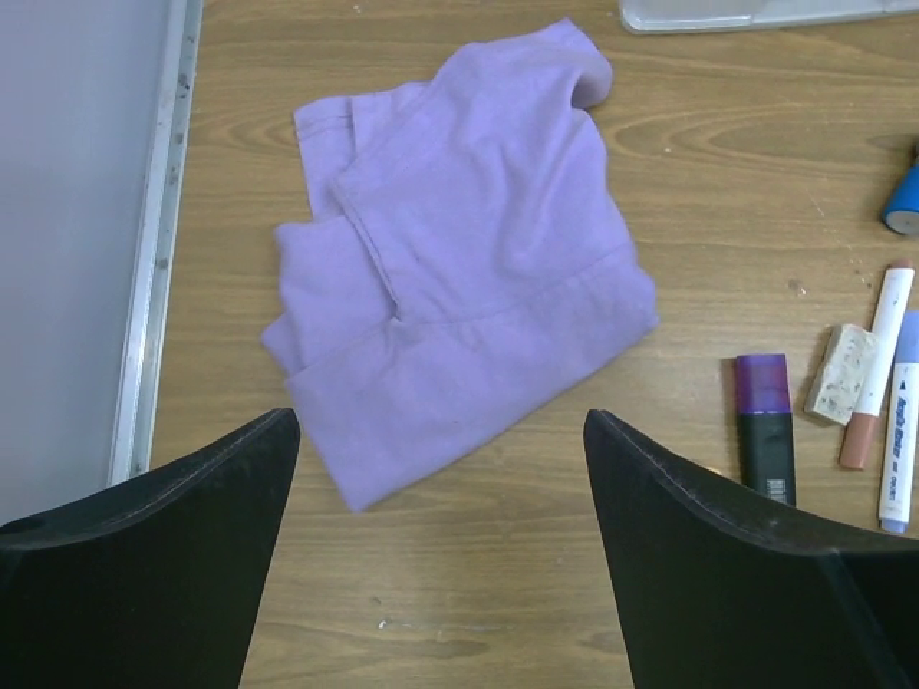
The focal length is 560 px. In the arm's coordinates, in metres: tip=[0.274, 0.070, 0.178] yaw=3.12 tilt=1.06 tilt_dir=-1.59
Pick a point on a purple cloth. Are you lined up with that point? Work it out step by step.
Purple cloth: pixel (460, 303)
Spot straight below the gripper: (449, 438)
Offset right in the image ≈ 0.006 m
Offset up in the image ≈ 0.067 m
Image right, in the arm's axes = (cos(yaw), sin(yaw)) = (cos(3.12), sin(3.12)) = (-1.000, 0.022)
Image up, in the arm's axes = (-sin(yaw), cos(yaw)) = (-0.022, -1.000)
Move = offset right × image right + offset up × image up = 0.006 × (-1.000, 0.022) + 0.067 × (-0.022, -1.000) = (-0.007, -0.067) m
Goal = tip + move = (0.274, 0.070) + (-0.007, -0.067) = (0.267, 0.003) m
Distance to move = √((-0.007)² + (-0.067)²) = 0.067 m
Lined up (within 0.02 m)? 0.067 ≥ 0.02, so no
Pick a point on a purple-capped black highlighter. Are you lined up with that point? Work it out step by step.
Purple-capped black highlighter: pixel (766, 437)
Spot straight below the gripper: (449, 438)
Offset right in the image ≈ 0.167 m
Offset up in the image ≈ 0.001 m
Image right, in the arm's axes = (cos(yaw), sin(yaw)) = (cos(3.12), sin(3.12)) = (-1.000, 0.022)
Image up, in the arm's axes = (-sin(yaw), cos(yaw)) = (-0.022, -1.000)
Move = offset right × image right + offset up × image up = 0.167 × (-1.000, 0.022) + 0.001 × (-0.022, -1.000) = (-0.167, 0.003) m
Goal = tip + move = (0.274, 0.070) + (-0.167, 0.003) = (0.107, 0.073) m
Distance to move = √((-0.167)² + 0.003²) = 0.167 m
Lined up (within 0.02 m)? 0.167 ≥ 0.02, so no
